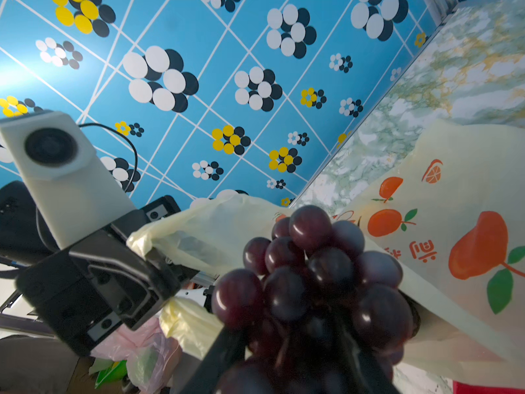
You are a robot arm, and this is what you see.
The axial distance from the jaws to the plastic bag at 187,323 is 0.019 m.
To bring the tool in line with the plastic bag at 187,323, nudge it left.
